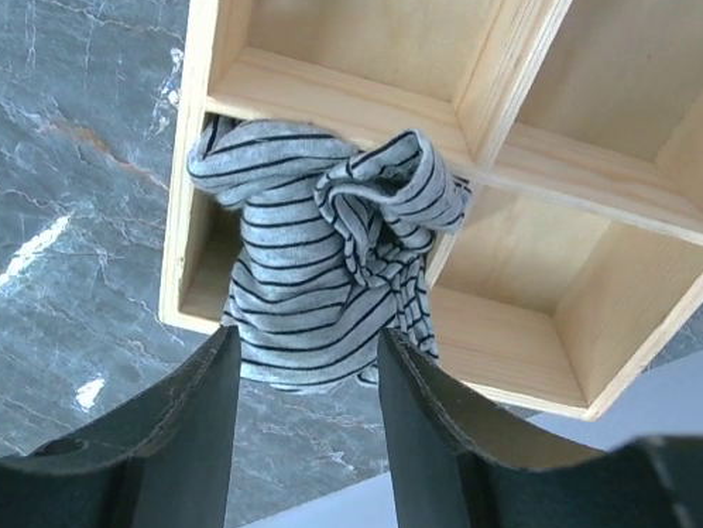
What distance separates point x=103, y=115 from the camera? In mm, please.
That's 195 millimetres.

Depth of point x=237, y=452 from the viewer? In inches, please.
It's about 12 inches away.

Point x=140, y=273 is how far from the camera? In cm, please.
24 centimetres or so.

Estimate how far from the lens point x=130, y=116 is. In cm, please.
It's roughly 19 centimetres from the lens.

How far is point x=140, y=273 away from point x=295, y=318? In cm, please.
approx 12 centimetres

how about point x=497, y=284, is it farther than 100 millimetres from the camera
Yep.

